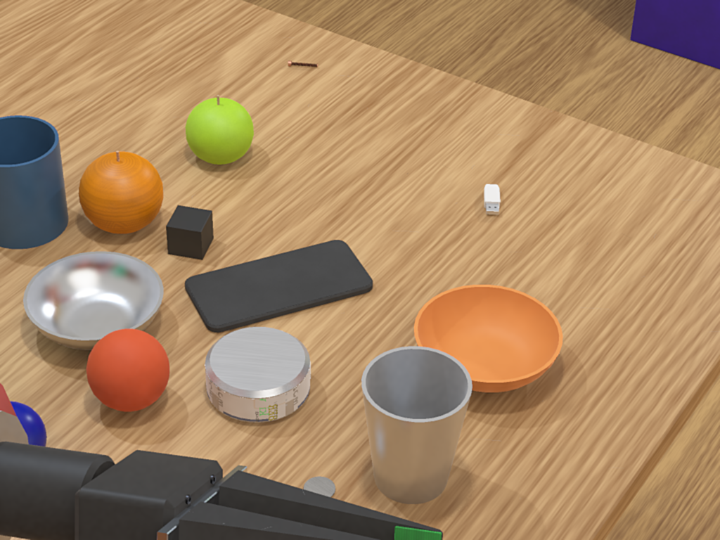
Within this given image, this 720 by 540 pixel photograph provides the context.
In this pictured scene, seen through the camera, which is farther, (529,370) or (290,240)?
(290,240)

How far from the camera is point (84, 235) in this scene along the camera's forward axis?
1.417m

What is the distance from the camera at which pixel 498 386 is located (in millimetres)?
1227

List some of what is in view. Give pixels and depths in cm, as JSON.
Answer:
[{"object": "bowl", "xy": [491, 334], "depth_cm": 131.6}, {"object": "phone", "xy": [277, 285], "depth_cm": 135.4}]

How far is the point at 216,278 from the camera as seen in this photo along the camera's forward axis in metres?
1.361

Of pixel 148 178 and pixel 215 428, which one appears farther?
pixel 148 178

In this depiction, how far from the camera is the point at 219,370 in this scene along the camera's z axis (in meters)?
1.227

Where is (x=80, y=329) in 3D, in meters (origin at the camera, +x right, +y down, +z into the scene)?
(-0.239, 0.051, 1.309)

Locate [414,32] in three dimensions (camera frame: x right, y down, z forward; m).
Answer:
(0.115, -0.499, 3.227)

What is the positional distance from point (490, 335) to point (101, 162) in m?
0.385

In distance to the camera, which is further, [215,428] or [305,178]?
[305,178]

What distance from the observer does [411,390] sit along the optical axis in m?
1.177

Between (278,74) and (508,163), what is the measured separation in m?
0.284

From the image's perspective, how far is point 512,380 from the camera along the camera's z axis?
122.5 centimetres

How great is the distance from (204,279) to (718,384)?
1.269m

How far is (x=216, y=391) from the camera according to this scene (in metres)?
1.225

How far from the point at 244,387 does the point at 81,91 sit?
20.61 inches

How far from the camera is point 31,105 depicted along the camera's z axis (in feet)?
5.203
